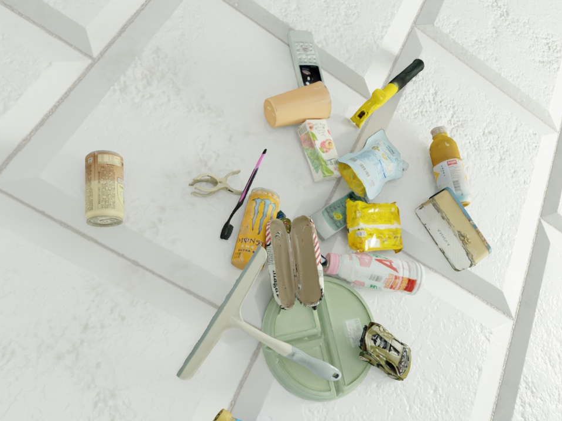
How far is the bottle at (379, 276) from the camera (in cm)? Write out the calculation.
Edges: (323, 261), (422, 277)
Physical span across the line of sight ~ 19.6 cm
Apparent span = sqrt((422 - 323)**2 + (277 - 261)**2) = 100 px
Focal length ~ 540 px
Depth = focal length * physical span / apparent span = 540 * 19.6 / 100 = 105.8 cm
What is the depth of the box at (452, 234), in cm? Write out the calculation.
Edges: (430, 196), (476, 264)
Physical span across the line of sight ~ 17.4 cm
Apparent span = sqrt((476 - 430)**2 + (264 - 196)**2) = 82 px
Depth = focal length * physical span / apparent span = 540 * 17.4 / 82 = 114.6 cm
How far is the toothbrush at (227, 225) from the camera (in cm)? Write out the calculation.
Edges: (263, 150), (223, 239)
Physical span across the line of sight ~ 18.0 cm
Apparent span = sqrt((263 - 223)**2 + (239 - 150)**2) = 98 px
Depth = focal length * physical span / apparent span = 540 * 18.0 / 98 = 99.2 cm
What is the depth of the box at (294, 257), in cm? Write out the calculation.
Edges: (299, 216), (308, 306)
Physical span across the line of sight ~ 15.9 cm
Apparent span = sqrt((308 - 299)**2 + (306 - 216)**2) = 90 px
Depth = focal length * physical span / apparent span = 540 * 15.9 / 90 = 95.4 cm
